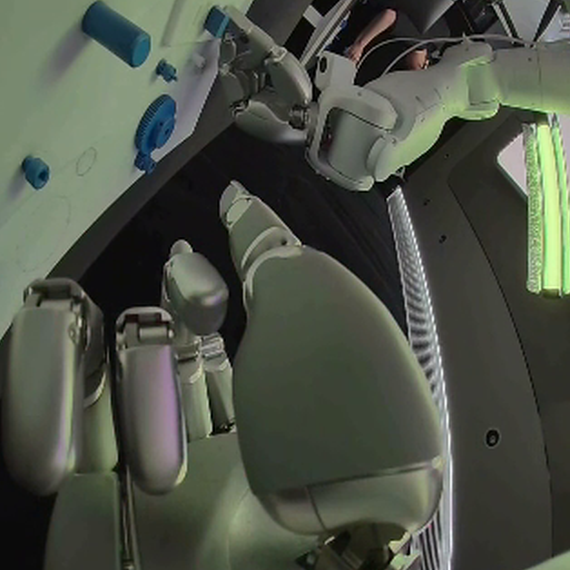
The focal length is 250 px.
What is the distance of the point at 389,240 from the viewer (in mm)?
2302

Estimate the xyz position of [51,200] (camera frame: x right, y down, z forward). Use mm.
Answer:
(-181, -55, 131)

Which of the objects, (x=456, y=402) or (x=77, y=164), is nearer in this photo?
(x=77, y=164)

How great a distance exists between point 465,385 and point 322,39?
1.910m

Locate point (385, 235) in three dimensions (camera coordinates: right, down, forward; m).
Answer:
(0.977, -0.382, 2.262)

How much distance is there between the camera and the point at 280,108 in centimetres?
27.1

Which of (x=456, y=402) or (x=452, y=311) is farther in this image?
(x=452, y=311)

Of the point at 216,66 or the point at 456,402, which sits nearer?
the point at 216,66

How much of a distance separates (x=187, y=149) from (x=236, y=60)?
0.244m

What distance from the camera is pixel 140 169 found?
252 mm

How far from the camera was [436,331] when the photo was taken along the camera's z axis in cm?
156.4

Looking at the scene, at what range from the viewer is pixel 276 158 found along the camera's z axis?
134.5 centimetres

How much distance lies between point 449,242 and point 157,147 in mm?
2252

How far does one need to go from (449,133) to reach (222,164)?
2977mm

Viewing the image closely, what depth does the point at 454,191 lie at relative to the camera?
2.065 metres

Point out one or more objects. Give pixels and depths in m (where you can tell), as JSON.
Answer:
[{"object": "blue cylinder", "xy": [113, 31]}, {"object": "gear", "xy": [157, 129], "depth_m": 0.221}]

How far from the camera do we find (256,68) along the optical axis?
0.248 metres

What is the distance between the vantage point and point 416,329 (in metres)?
1.694
